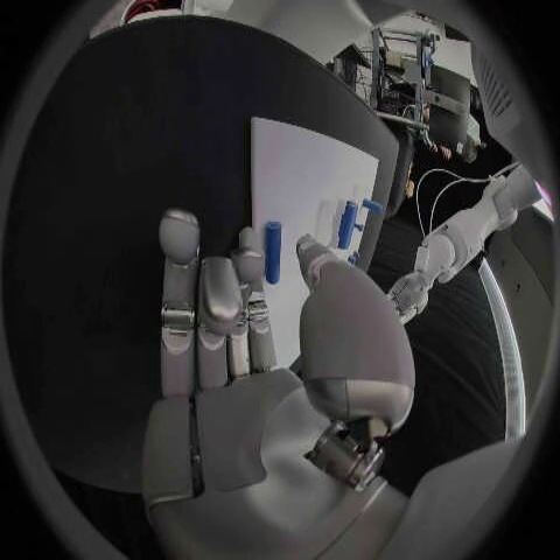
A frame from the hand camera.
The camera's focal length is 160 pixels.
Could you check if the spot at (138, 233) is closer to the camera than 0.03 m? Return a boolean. false
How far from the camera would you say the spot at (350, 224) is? 215 mm
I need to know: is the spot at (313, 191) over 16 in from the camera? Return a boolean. false
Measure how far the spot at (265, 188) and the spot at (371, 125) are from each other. 292 mm
